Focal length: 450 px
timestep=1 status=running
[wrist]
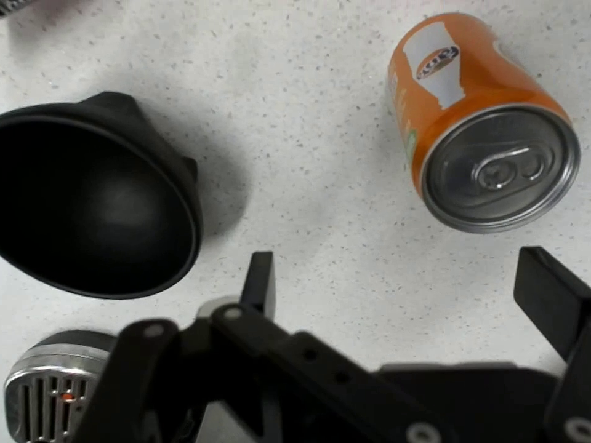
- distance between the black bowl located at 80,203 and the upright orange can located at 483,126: 24 centimeters
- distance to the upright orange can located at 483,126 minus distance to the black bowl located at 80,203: -13 centimeters
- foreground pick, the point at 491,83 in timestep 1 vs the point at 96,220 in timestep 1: The point at 491,83 in timestep 1
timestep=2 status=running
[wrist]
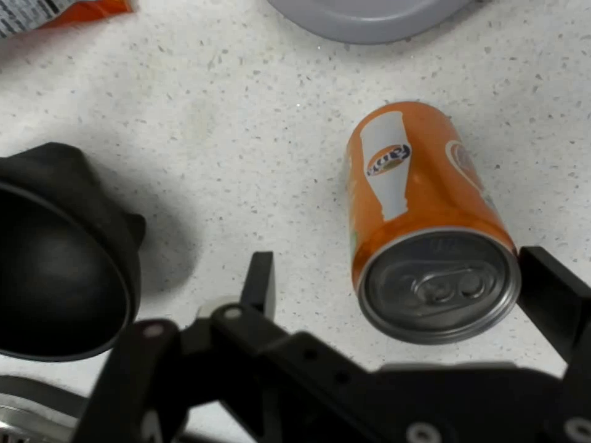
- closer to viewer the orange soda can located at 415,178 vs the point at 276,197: The orange soda can located at 415,178
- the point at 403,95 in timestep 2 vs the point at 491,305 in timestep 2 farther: The point at 403,95 in timestep 2
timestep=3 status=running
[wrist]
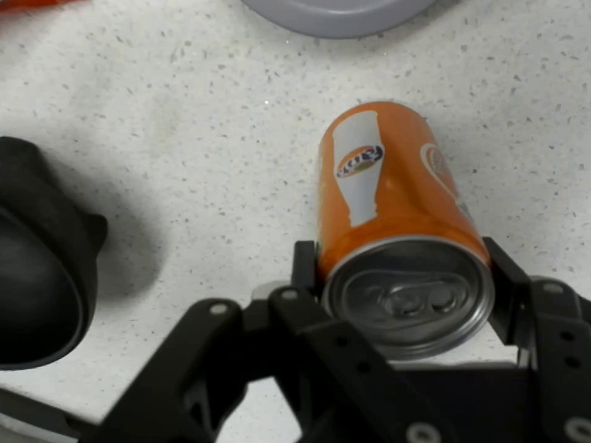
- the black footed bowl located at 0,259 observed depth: 26 centimeters
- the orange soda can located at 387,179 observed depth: 15 centimeters
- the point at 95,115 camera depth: 22 centimeters
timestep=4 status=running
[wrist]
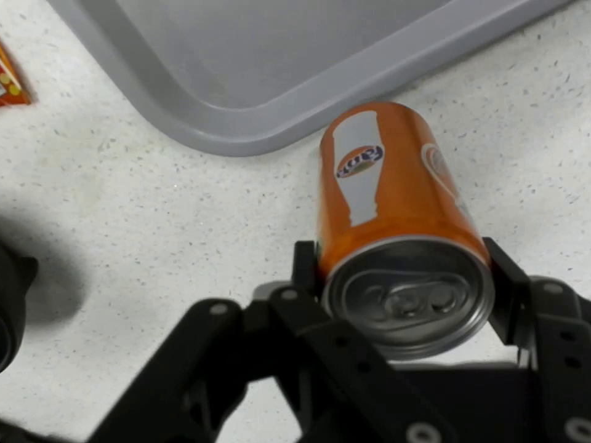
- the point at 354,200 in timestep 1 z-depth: 29 centimeters
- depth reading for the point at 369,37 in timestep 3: 19 centimeters
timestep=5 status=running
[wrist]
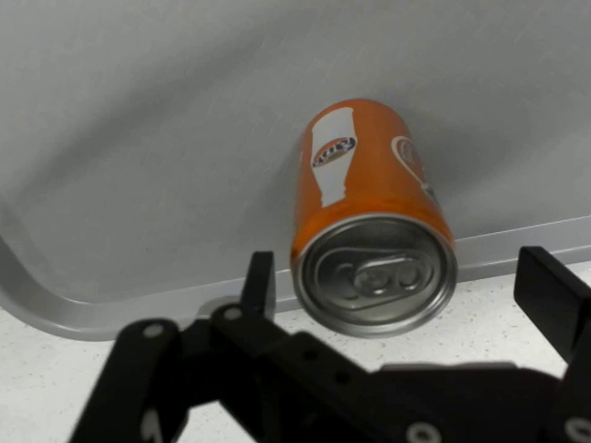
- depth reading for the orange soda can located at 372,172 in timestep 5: 15 centimeters
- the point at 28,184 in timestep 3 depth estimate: 20 centimeters
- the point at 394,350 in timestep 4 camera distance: 15 centimeters
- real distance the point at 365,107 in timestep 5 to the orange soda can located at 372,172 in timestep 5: 6 centimeters
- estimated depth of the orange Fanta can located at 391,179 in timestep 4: 15 centimeters
